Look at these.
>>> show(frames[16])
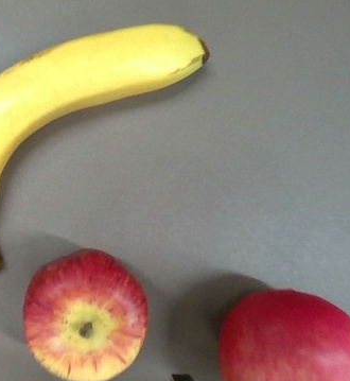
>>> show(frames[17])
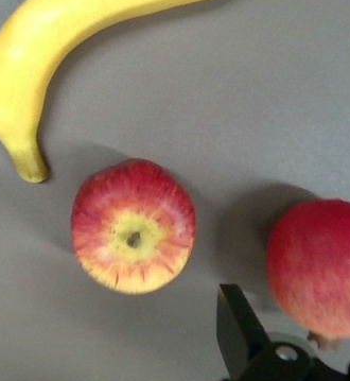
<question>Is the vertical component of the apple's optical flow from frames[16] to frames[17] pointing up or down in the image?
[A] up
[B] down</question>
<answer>A</answer>
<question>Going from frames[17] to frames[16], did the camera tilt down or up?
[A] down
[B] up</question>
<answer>B</answer>
